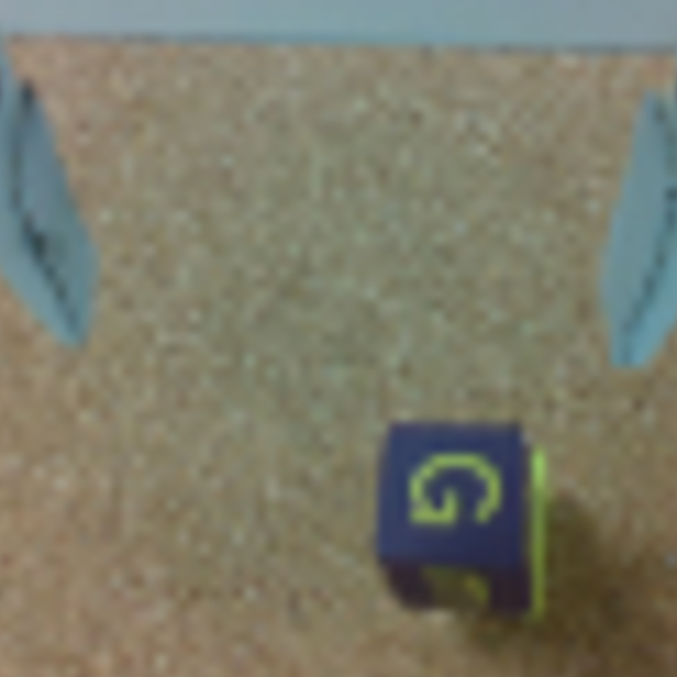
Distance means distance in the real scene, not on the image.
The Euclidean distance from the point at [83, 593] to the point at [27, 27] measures 25.0 cm.
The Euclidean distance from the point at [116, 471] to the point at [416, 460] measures 12.6 cm.
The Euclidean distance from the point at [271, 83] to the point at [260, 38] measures 2.5 cm.
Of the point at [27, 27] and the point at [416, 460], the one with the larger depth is the point at [27, 27].
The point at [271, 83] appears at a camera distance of 44.1 cm.
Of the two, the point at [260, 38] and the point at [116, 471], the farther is the point at [260, 38].
